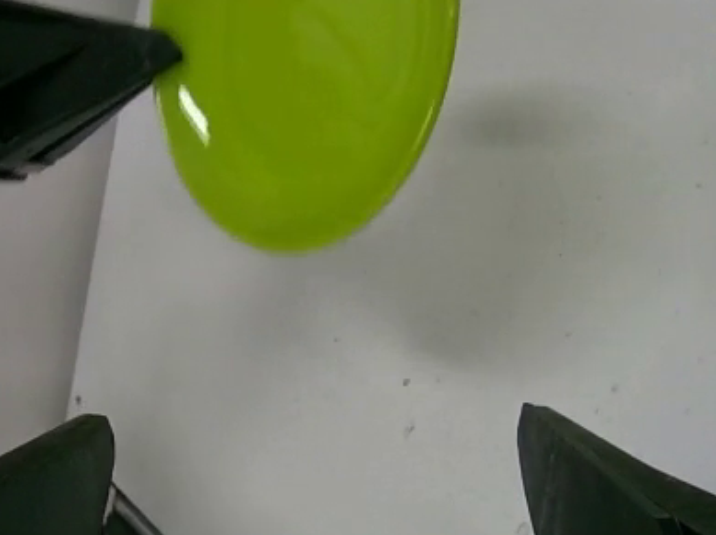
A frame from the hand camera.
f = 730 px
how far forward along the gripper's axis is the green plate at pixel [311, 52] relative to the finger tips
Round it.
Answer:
6 in
